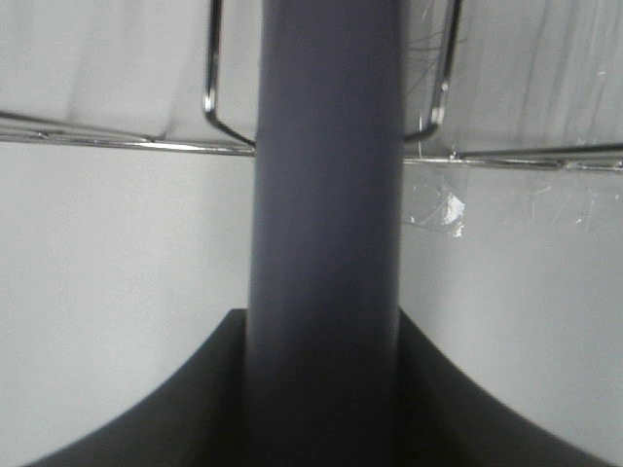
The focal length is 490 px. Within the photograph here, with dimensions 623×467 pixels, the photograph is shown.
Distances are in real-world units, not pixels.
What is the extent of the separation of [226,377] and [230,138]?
111mm

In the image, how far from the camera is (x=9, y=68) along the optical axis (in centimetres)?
17.4

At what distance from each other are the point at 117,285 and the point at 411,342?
0.436ft

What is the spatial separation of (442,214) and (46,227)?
0.150 meters

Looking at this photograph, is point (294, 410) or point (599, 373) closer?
point (294, 410)

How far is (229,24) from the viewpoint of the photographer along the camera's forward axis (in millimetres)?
173

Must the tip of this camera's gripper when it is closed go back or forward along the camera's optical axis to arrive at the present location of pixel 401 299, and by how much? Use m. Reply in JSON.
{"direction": "forward", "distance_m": 0.073}

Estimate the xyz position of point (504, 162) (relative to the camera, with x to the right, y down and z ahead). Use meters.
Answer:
(0.072, -0.020, 0.184)

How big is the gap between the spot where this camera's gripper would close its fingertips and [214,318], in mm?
83

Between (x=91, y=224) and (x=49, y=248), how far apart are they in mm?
19

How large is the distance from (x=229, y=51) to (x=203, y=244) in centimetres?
7.2

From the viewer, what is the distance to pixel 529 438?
0.220 ft

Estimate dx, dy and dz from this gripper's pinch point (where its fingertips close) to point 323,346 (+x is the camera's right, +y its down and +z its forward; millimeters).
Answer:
(2, -9, -36)

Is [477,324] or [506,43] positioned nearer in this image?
[506,43]

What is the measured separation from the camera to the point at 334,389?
8.4cm

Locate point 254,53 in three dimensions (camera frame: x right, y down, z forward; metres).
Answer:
(-0.020, -0.059, 0.175)

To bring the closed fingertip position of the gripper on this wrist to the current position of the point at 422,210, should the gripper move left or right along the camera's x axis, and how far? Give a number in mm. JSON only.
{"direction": "right", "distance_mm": 42}

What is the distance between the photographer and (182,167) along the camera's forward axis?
7.16 inches

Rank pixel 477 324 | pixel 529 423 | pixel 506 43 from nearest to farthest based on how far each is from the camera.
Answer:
pixel 529 423 < pixel 506 43 < pixel 477 324

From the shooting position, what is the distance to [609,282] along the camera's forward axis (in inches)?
7.61

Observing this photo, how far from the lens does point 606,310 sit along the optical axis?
0.195m

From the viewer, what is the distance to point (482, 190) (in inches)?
7.30

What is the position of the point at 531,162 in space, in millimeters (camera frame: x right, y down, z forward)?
(82, -20, 184)

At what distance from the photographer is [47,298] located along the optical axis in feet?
0.625

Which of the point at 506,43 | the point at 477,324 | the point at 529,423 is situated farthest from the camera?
the point at 477,324

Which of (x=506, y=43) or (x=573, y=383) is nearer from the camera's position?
(x=506, y=43)

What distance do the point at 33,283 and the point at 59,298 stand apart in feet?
0.037
